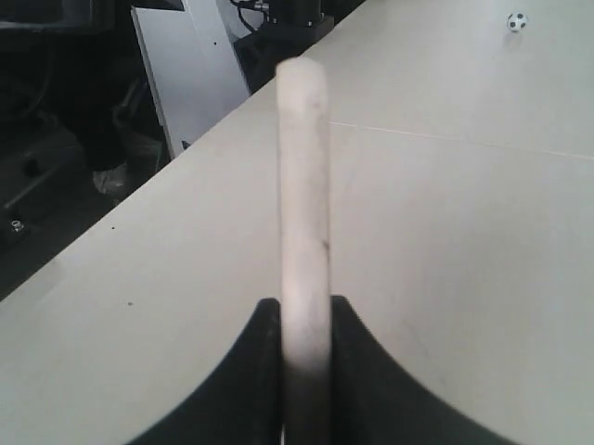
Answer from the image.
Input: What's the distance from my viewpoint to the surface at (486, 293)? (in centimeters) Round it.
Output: The surface at (486, 293) sits about 34 cm away.
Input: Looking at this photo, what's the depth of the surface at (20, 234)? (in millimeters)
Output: The surface at (20, 234) sits about 367 mm away.
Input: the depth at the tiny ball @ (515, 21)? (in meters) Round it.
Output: That's 0.87 m.
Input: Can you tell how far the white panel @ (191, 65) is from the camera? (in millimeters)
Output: It's 1173 mm away.
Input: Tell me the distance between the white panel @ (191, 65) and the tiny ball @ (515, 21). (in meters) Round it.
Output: Estimated: 0.74 m.
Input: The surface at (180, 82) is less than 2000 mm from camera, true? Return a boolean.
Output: True
